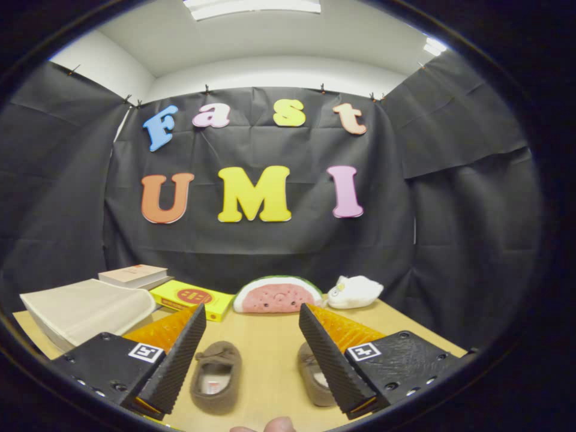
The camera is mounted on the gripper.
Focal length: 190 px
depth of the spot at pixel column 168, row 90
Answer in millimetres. The spot at pixel column 168, row 90 sits about 965 millimetres away.
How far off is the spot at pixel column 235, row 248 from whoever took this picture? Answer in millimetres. Somewhere near 879 millimetres.
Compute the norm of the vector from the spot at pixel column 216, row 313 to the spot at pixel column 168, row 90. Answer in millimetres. ~1707 millimetres
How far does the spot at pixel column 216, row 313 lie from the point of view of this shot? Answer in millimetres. I'd estimate 490 millimetres.
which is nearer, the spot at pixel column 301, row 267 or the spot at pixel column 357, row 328 The spot at pixel column 357, row 328, it seems.
